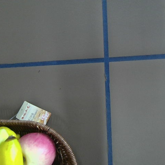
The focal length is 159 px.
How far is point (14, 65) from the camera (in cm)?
38.1
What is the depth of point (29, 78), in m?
0.377
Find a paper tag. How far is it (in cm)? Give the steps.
Location: (33, 113)
Edges: (19, 109), (47, 122)
Size in pixels = sqrt((47 - 19)^2 + (122 - 109)^2) = 31 px
Physical size: about 7.3 cm
Distance = focal length * physical size / size in pixels = 159 * 7.3 / 31 = 37.4 cm
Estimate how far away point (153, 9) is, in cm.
33.8
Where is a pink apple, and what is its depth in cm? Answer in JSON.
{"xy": [37, 149], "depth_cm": 29.9}
